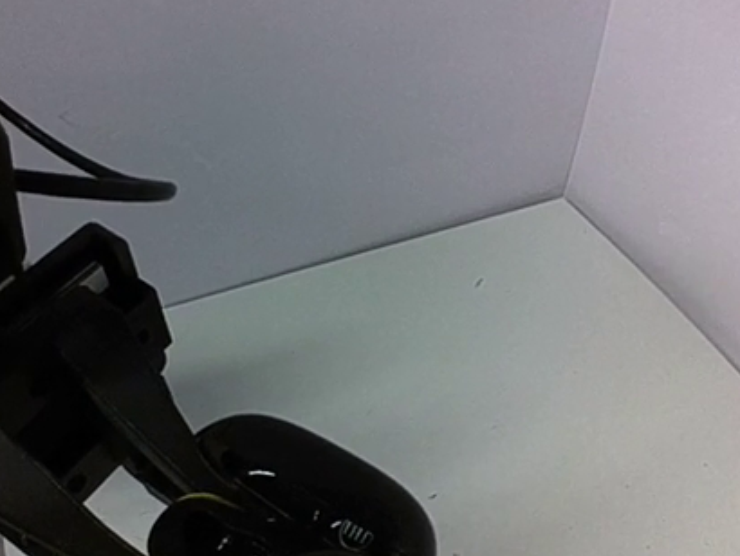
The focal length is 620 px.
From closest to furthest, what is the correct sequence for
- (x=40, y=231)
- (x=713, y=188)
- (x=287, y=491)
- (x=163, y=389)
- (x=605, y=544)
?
(x=287, y=491)
(x=163, y=389)
(x=605, y=544)
(x=40, y=231)
(x=713, y=188)

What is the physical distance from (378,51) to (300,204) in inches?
6.65

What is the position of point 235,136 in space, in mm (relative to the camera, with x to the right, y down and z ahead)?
(-117, -124, 524)

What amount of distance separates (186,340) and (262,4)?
0.32m

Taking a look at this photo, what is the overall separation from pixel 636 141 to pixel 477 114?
193 millimetres

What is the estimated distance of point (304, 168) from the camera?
581mm

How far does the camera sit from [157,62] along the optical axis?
448 mm

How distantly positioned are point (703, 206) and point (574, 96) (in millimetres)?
199

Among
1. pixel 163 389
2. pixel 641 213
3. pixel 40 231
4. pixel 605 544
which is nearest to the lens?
pixel 163 389

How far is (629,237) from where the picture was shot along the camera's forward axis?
713 mm

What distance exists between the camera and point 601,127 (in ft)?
2.29

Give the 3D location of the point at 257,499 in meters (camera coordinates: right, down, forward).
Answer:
(-0.022, 0.045, 0.118)

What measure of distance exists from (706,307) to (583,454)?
25.7 cm

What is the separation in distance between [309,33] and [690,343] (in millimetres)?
497

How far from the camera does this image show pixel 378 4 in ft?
1.65

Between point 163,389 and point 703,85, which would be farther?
point 703,85

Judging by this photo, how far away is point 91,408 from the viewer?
149 mm

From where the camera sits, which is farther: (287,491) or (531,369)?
(531,369)

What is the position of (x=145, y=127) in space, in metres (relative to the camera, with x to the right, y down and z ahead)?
(-0.184, -0.125, 0.479)

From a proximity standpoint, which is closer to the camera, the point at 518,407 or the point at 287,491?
the point at 287,491

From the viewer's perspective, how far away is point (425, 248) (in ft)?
2.29

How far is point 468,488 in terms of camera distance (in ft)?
1.58

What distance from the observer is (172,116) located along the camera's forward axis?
48.4 centimetres
